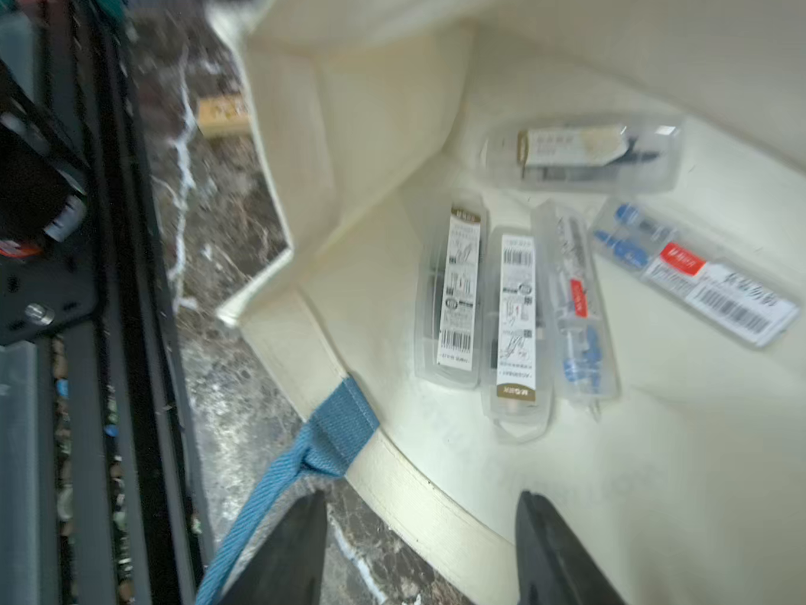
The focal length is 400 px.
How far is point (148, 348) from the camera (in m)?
0.285
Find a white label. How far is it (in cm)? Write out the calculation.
Position in the image: (464, 239)
Opposite edges: (454, 367), (463, 210)
Size in the image = √((463 − 454)² + (367 − 210)²) = 157 px
Actual size ≈ 10.4 cm
Distance from the camera = focal length × actual size ÷ size in the image = 400 × 10.4 ÷ 157 = 26.5 cm
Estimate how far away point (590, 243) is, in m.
0.264
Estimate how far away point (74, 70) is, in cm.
40.3
